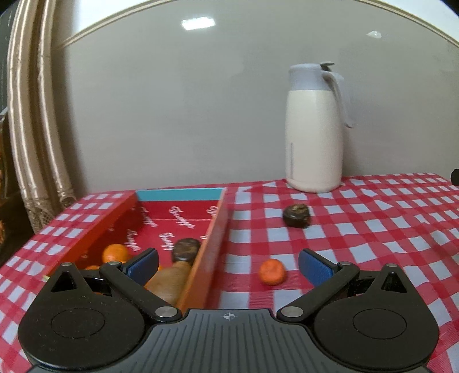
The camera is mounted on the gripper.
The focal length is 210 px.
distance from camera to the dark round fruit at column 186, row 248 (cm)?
25.2 centimeters
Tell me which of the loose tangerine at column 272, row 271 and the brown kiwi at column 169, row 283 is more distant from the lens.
the loose tangerine
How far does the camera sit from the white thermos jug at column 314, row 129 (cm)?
37.1 centimeters
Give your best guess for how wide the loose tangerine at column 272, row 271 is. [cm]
3.0 centimeters
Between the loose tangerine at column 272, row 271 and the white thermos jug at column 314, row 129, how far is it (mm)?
285 millimeters
